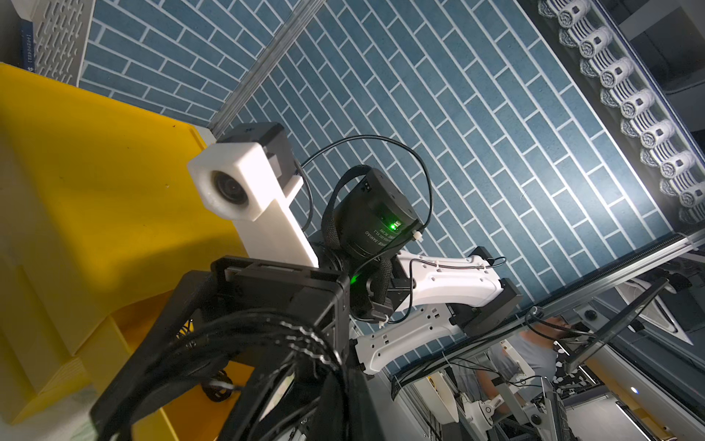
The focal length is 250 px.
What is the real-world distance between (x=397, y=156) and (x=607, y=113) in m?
0.48

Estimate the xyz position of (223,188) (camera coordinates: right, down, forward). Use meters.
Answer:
(-0.054, -0.020, 0.110)

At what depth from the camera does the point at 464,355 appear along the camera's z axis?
716 mm

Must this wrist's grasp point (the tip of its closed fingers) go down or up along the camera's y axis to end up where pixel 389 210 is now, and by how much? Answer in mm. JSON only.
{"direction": "up", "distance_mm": 68}

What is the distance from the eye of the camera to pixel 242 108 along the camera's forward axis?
0.82 m

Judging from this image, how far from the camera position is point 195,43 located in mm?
597

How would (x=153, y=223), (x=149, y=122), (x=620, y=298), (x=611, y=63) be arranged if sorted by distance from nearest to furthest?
(x=153, y=223) → (x=149, y=122) → (x=611, y=63) → (x=620, y=298)

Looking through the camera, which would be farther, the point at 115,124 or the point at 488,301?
the point at 488,301

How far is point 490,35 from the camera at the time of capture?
606 mm

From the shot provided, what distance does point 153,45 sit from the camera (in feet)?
1.78

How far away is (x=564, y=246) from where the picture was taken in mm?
646

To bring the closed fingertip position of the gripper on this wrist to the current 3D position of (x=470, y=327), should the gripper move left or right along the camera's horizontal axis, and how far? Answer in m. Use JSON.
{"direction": "right", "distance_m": 0.207}

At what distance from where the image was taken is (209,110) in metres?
0.79

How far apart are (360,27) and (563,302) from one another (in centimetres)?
87.4

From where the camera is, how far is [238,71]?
0.74m

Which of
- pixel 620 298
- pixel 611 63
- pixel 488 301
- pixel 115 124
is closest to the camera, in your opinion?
pixel 115 124

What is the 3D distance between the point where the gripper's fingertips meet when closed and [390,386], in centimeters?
83.8

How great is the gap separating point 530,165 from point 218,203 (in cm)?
76.4

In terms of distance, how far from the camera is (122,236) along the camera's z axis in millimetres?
184

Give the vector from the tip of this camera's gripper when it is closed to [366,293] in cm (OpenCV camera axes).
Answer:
(2.1, 0.1, 13.8)

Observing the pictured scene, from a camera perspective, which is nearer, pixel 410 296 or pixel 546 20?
pixel 410 296

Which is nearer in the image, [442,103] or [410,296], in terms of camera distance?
[410,296]

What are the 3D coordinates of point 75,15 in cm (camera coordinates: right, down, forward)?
(-37.7, -29.2, 34.7)

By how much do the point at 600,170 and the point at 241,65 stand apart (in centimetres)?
99.0

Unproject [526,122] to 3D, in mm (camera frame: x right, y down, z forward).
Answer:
(458, -268, 618)

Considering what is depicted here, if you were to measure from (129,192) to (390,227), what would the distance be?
219mm

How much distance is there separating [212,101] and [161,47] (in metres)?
0.21
